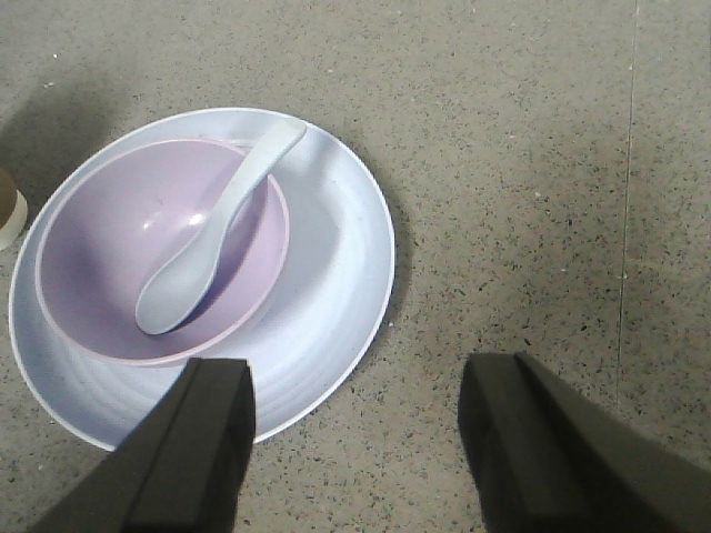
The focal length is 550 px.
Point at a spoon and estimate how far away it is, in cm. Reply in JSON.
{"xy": [173, 291], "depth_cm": 32.5}
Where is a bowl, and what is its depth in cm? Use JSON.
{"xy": [134, 210], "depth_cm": 34.2}
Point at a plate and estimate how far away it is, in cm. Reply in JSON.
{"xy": [319, 324], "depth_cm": 32.3}
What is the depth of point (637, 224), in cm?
34.9
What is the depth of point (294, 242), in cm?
34.8
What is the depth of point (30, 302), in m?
0.325
